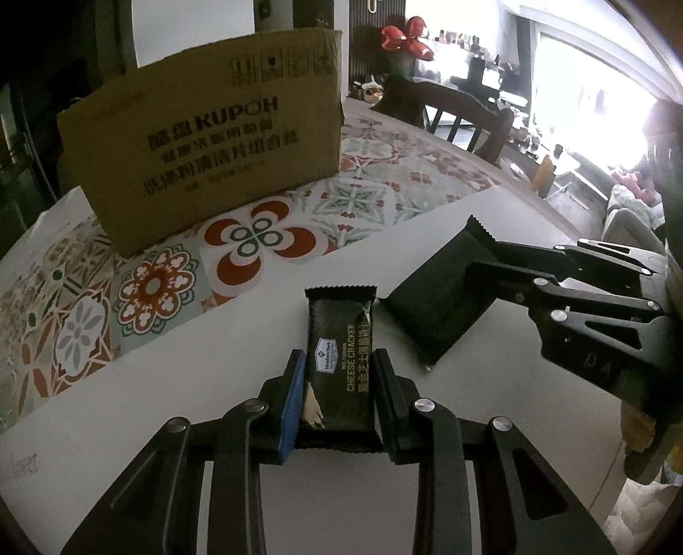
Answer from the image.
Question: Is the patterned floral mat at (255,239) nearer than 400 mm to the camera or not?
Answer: yep

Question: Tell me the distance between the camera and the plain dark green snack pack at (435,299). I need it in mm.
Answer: 136

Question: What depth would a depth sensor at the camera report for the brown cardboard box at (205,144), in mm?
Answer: 157

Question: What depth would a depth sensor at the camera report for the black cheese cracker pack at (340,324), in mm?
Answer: 131

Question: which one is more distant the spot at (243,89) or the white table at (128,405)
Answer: spot at (243,89)

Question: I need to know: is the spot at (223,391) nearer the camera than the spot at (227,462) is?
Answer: nope

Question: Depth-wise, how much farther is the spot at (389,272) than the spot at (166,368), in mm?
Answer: 45

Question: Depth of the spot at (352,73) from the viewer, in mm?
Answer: 1830

